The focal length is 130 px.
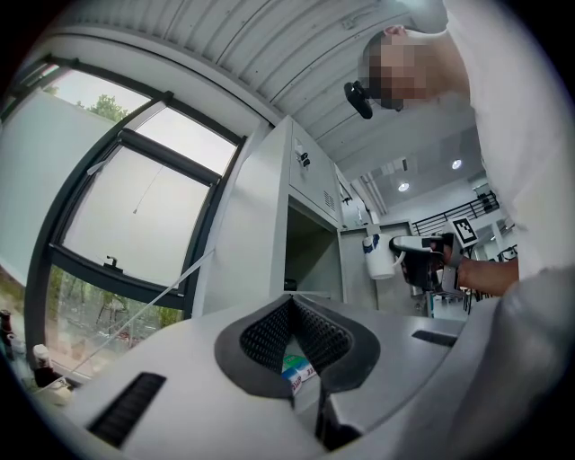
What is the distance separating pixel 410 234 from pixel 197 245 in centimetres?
99.4

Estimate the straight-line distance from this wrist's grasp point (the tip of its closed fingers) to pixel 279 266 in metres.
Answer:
0.121

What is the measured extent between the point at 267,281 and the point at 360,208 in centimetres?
86.4

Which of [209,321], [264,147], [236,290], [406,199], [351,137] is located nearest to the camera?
[209,321]

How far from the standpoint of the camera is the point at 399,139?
1.303 meters

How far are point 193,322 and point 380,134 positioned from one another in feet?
7.444

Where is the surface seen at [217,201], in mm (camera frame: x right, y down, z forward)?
(-480, -188, 856)

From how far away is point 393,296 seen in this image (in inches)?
11.88

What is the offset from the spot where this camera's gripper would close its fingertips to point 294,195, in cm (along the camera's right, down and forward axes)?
(0.7, -13.7, 21.7)

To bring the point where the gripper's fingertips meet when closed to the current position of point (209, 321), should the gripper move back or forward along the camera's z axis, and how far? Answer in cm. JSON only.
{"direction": "back", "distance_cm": 4.7}

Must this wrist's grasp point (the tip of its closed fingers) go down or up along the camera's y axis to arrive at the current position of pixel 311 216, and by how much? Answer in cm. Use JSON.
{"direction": "up", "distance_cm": 8.9}

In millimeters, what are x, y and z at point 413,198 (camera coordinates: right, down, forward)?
(5294, -1317, 4443)

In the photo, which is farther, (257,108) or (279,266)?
(257,108)

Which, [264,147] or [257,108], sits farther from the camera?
[257,108]

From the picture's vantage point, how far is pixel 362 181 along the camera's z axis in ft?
14.099

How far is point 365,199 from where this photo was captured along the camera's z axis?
16.734 feet

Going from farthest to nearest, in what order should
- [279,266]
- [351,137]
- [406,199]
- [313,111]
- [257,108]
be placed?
[406,199] → [351,137] → [313,111] → [257,108] → [279,266]

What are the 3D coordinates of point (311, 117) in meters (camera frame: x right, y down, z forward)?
(0.270, -1.314, 1.312)

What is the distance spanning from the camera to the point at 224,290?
324mm

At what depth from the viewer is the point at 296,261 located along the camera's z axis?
564 mm

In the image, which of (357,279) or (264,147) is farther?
(264,147)

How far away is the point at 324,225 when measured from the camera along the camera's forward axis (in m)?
0.435

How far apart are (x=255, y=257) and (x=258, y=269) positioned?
0.030m

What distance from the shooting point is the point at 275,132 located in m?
0.522

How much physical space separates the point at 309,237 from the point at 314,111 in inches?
61.39

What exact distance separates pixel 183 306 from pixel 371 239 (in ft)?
2.820

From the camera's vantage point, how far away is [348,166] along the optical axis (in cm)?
174.5
